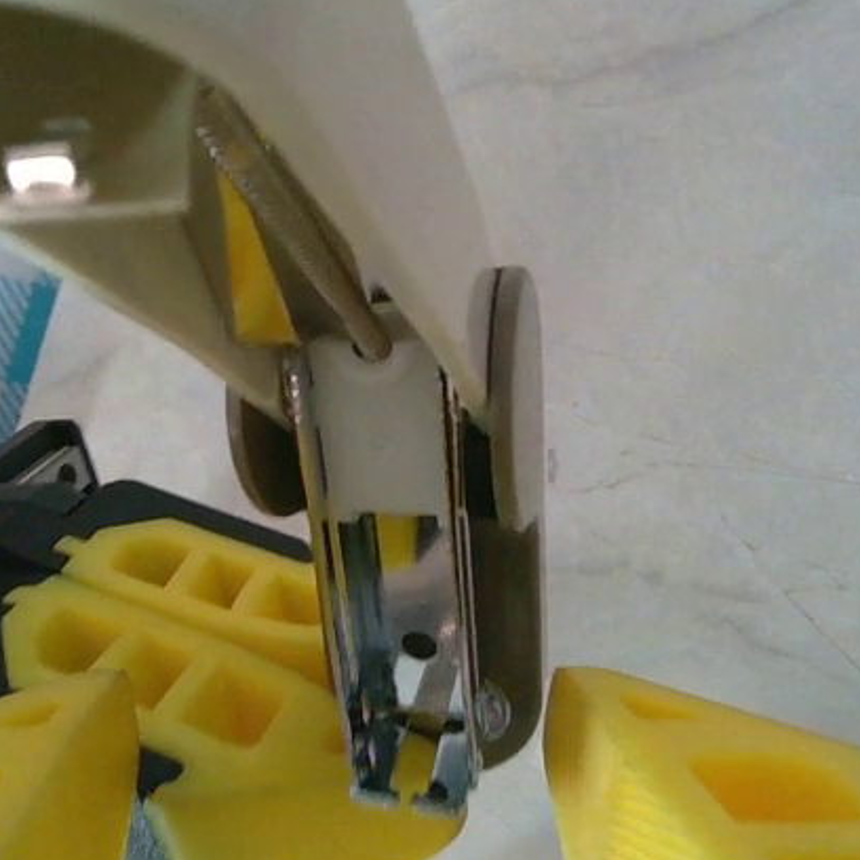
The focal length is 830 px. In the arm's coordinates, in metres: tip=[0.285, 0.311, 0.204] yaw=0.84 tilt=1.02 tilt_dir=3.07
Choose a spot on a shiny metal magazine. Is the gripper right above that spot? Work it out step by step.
Shiny metal magazine: pixel (386, 608)
Where the gripper would land: (361, 711)
Error right in the image ≈ 0.007 m
Error up in the image ≈ 0.012 m
Image right, in the arm's axes = (cos(yaw), sin(yaw)) = (cos(0.84), sin(0.84)) = (0.667, 0.745)
Image up, in the arm's axes = (-sin(yaw), cos(yaw)) = (-0.745, 0.667)
Move = error right · image right + error up · image up = 0.007 · (0.667, 0.745) + 0.012 · (-0.745, 0.667) = (-0.004, 0.013) m
Goal = tip + move = (0.285, 0.311) + (-0.004, 0.013) = (0.281, 0.324) m
Length of the move = √((-0.004)² + 0.013²) = 0.014 m
Lined up (within 0.02 m)? 0.014 < 0.02, so yes
